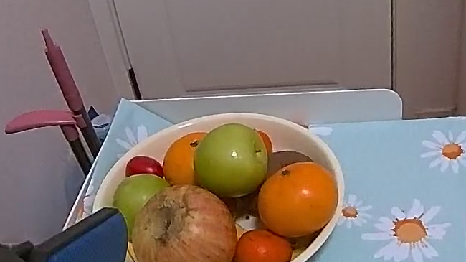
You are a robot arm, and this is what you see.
**Edge to edge, how wide is the green apple @ (231, 158), in centimetres? Roughly is fine. Reply in plain English.**
I'd put it at 5 cm.

**What's the depth to the green apple @ (231, 158), in centimetres? Roughly is fine. Reply in plain English.**
About 38 cm from the camera.

